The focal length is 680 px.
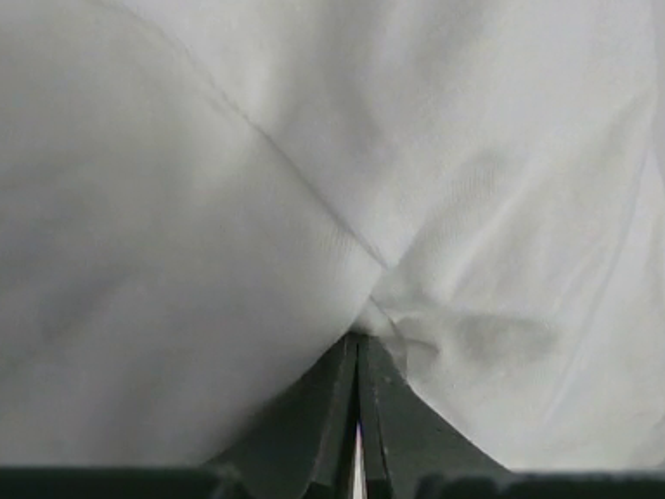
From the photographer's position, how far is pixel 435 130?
0.13 metres

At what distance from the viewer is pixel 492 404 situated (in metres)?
0.18

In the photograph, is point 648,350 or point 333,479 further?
point 648,350

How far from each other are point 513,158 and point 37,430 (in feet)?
0.35

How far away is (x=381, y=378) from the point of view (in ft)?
0.36

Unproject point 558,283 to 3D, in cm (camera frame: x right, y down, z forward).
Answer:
(5.8, 0.9, 17.3)

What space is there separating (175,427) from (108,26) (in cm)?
7.0

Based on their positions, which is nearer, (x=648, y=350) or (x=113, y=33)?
(x=113, y=33)

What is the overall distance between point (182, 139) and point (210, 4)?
0.02 metres

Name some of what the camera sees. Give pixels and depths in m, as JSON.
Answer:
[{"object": "white t-shirt", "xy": [239, 156], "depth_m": 0.119}]

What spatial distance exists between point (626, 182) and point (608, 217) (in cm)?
1.1

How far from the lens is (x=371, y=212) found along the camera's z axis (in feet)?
0.43

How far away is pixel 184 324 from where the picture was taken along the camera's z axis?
0.12m

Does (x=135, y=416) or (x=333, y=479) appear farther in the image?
(x=135, y=416)

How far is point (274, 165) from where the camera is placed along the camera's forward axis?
122 mm

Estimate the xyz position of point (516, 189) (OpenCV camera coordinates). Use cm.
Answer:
(4.2, -1.3, 15.3)

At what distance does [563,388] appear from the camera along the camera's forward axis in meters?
0.20

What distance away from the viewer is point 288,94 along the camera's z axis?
11.9 cm
